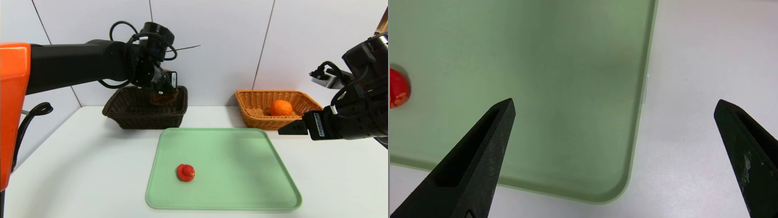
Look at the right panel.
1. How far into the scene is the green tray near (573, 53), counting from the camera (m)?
Estimated at 0.282 m.
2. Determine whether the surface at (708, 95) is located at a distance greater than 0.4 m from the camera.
nope
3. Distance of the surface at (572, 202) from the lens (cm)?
The camera is 28.5 cm from the surface at (572, 202).
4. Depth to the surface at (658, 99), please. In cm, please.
Approximately 27.1 cm.
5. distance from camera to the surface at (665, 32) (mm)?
Close to 270 mm.
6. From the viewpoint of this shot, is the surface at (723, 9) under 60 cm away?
yep
